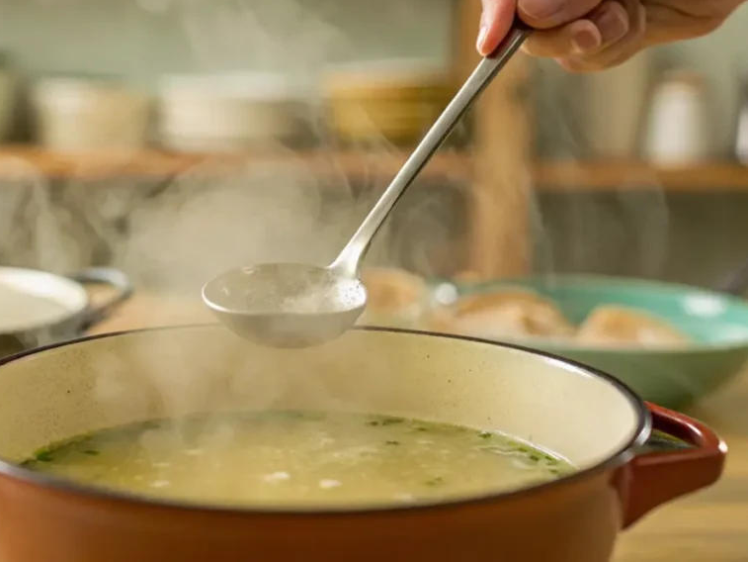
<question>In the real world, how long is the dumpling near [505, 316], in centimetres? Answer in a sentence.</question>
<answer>It's 9.7 cm long.</answer>
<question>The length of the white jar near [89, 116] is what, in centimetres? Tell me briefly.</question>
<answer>Roughly 11.8 cm.</answer>
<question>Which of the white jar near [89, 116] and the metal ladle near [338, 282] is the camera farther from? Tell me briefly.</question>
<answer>Looks like the white jar.</answer>
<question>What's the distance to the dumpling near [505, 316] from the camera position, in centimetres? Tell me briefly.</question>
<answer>Maybe 114.4 cm.</answer>
